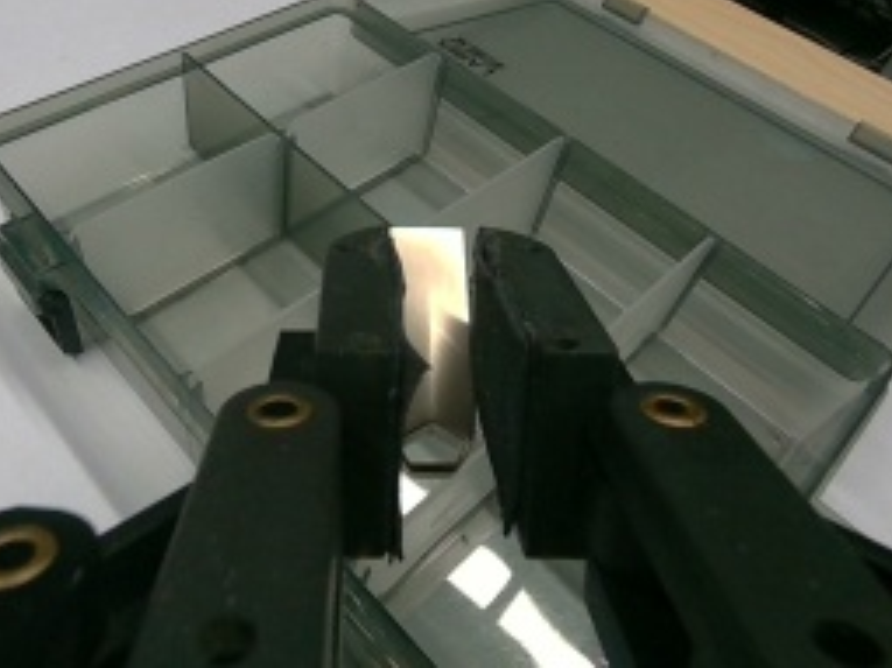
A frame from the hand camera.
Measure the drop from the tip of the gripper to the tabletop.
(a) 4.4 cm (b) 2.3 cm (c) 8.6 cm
(c) 8.6 cm

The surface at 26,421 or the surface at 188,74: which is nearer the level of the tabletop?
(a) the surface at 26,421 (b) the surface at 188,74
(a) the surface at 26,421

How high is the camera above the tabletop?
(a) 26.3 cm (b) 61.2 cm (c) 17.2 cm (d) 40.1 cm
(c) 17.2 cm

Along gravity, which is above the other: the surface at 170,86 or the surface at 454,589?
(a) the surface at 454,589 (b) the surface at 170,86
(b) the surface at 170,86

